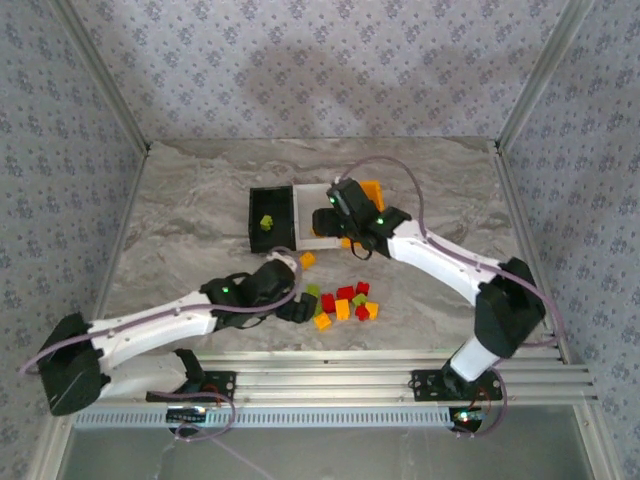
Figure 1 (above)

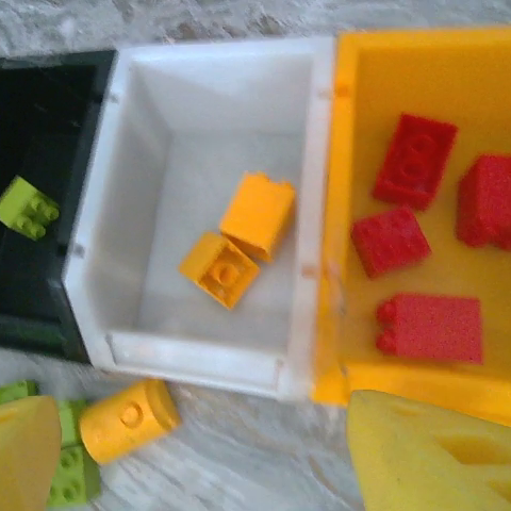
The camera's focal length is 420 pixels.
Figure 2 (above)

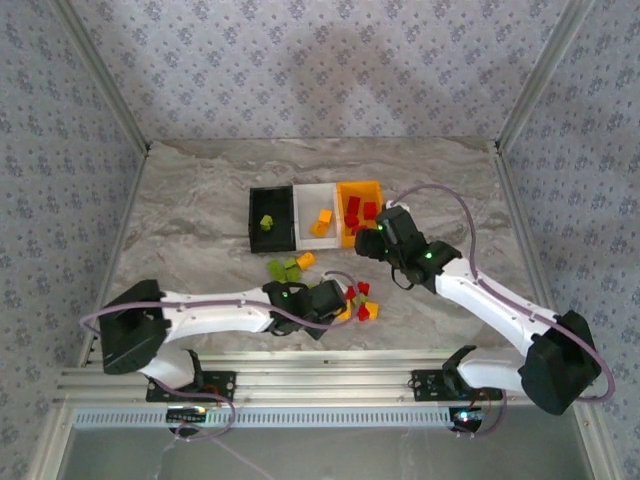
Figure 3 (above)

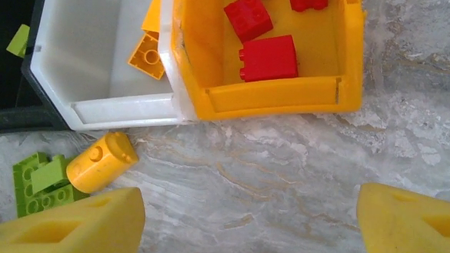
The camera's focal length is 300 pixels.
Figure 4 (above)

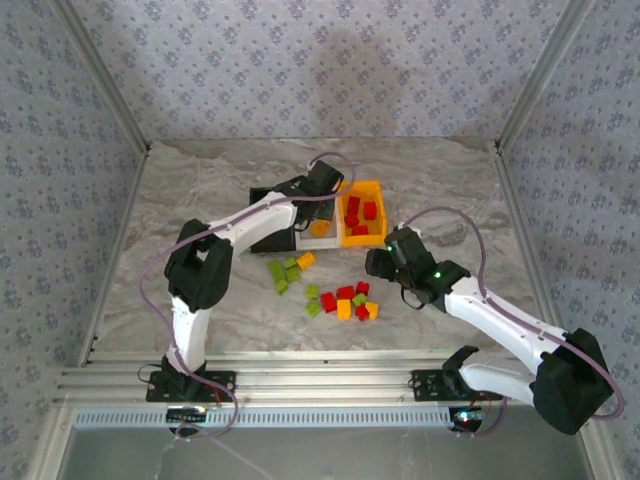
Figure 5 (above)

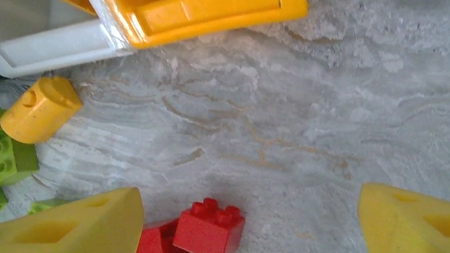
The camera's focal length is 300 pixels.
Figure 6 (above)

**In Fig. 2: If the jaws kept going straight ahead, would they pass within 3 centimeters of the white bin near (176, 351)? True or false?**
False

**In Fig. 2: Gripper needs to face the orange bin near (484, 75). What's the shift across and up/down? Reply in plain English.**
Go 14.3 centimeters to the right and 6.6 centimeters up.

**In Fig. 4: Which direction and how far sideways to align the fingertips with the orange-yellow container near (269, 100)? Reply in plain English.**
About 1.5 centimeters to the right, I think.

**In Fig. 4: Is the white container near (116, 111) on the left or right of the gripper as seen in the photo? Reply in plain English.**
Left, no doubt.

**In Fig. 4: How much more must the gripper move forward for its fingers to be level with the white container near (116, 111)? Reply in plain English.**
About 14.3 centimeters along the axis.

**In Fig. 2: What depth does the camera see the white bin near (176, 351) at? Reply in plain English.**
21.9 centimeters from the camera.

